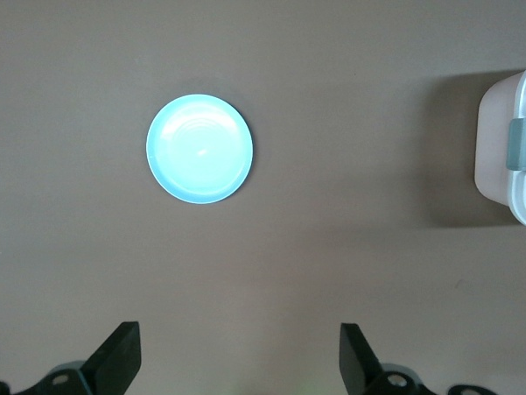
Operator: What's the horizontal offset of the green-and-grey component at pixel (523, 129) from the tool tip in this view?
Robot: 334 millimetres right
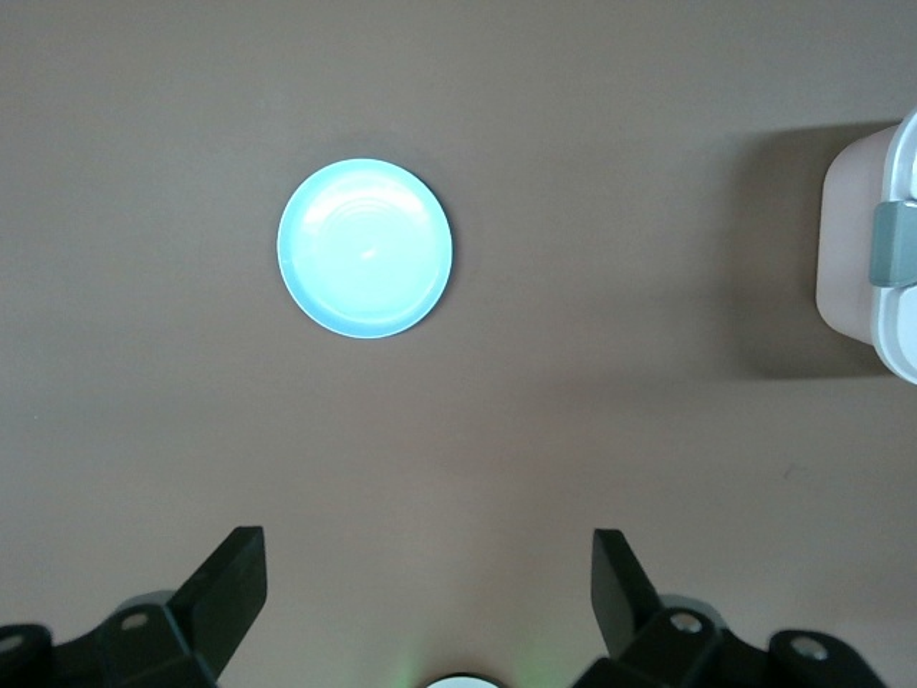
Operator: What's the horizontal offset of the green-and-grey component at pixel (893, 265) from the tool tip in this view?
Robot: 339 millimetres right
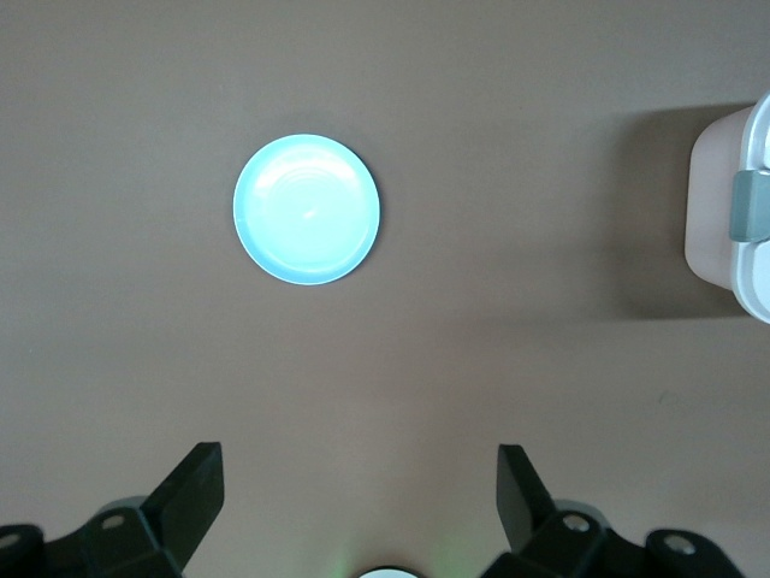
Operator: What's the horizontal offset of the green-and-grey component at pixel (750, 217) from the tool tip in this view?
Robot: 339 millimetres right
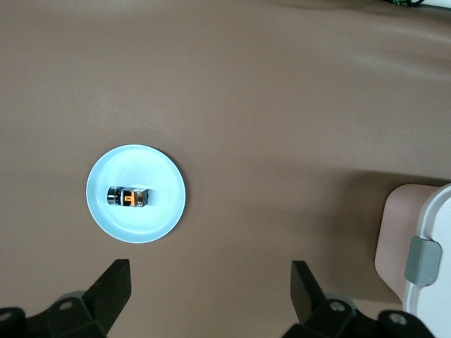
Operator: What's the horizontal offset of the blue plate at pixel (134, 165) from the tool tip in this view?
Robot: 164 millimetres left
